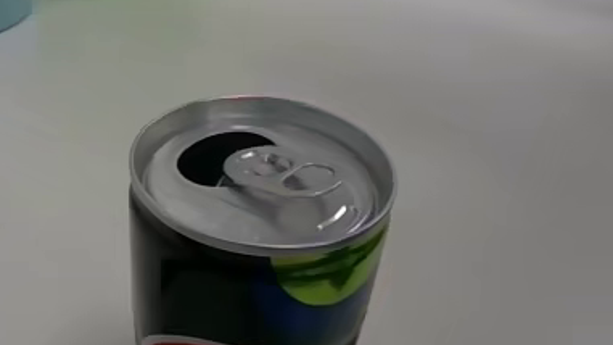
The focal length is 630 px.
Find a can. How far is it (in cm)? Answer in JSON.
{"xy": [258, 313], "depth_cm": 11.6}
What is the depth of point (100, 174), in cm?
29.4
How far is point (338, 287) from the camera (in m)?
0.118
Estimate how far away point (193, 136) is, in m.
0.134
